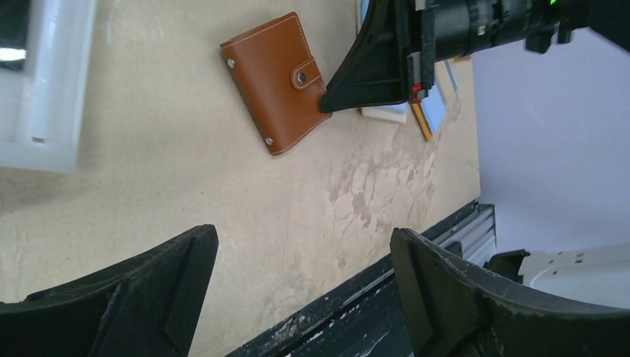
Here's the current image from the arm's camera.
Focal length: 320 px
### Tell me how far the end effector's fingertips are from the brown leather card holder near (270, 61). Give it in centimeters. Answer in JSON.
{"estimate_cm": 18}

